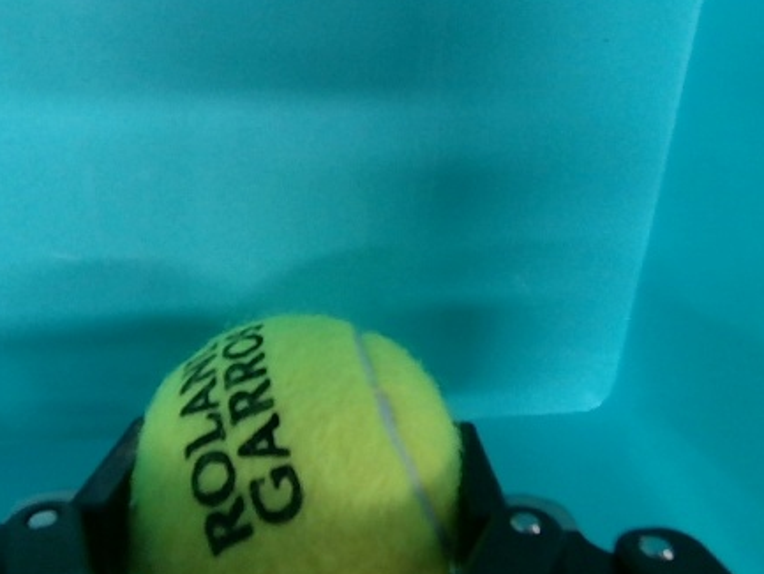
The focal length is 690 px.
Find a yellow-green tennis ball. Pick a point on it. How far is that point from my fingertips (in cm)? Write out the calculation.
Where the fingertips would meet: pixel (308, 452), depth: about 16.4 cm
Yellow-green tennis ball: pixel (297, 470), depth: about 11.0 cm
Forward = object depth - fingertip depth = 11.0 - 16.4 = -5.4 cm
Right of the fingertips: about 0.2 cm
Down from the fingertips: about -1.7 cm
Straight-line distance = sqrt(forward^2 + right^2 + down^2) = sqrt((-5.4)^2 + 0.2^2 + (-1.7)^2) = 5.7 cm
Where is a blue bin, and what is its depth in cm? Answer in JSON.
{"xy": [519, 76], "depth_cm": 17.8}
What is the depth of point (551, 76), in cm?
17.9
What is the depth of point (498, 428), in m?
0.22
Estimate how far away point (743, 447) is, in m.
0.17
